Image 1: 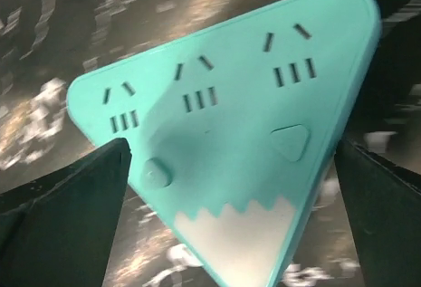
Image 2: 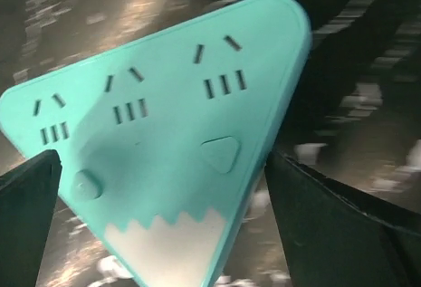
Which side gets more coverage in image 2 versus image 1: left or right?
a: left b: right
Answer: b
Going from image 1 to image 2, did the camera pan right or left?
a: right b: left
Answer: a
